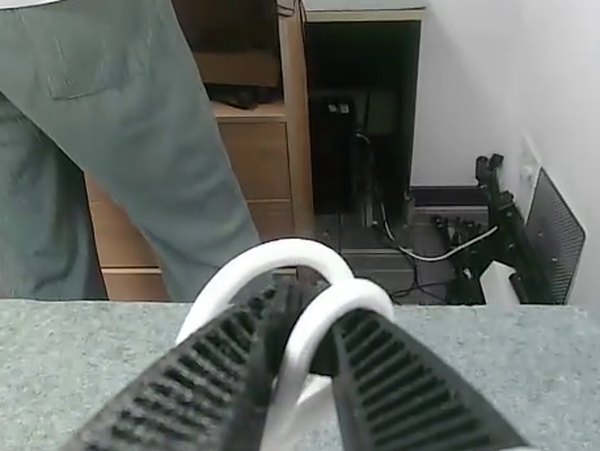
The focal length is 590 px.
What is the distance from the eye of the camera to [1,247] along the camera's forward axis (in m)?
0.927

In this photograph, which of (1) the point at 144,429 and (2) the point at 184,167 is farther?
(2) the point at 184,167

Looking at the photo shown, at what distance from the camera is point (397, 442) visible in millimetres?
87

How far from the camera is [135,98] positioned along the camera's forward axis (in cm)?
69.9

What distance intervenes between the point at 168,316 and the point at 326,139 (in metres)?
1.007

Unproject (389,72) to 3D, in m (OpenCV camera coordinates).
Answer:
(0.215, -0.367, 1.396)

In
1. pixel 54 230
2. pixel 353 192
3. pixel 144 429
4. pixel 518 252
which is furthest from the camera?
pixel 353 192

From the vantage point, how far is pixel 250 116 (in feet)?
3.450

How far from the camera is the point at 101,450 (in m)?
0.084

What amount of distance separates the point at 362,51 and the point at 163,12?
76.0 cm

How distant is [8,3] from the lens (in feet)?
2.001

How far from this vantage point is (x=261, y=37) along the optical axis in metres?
1.037

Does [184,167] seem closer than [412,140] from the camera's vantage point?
Yes

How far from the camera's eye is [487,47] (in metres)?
1.396

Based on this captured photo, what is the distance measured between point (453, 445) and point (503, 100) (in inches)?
58.77

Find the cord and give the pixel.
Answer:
(266, 260)

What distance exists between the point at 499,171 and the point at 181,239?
3.105 feet

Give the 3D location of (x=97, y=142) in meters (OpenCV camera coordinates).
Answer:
(-0.242, -0.100, 0.724)
